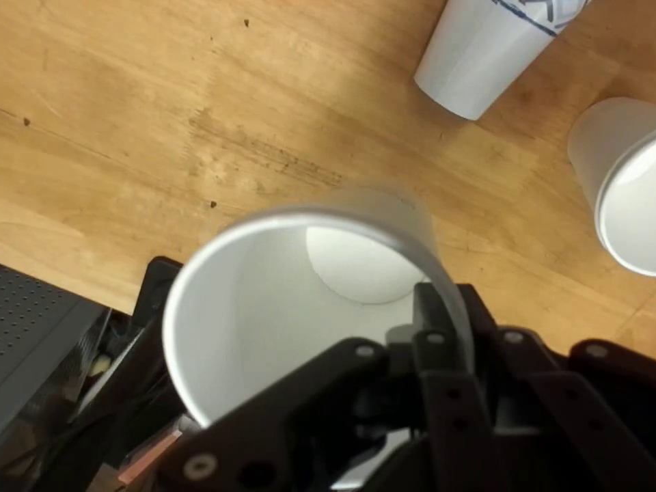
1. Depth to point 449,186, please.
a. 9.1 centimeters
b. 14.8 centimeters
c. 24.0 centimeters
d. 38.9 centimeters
d. 38.9 centimeters
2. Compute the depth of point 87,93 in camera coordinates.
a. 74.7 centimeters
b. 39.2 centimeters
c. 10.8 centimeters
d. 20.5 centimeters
b. 39.2 centimeters
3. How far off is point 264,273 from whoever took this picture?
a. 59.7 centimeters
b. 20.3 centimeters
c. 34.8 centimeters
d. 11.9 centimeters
b. 20.3 centimeters
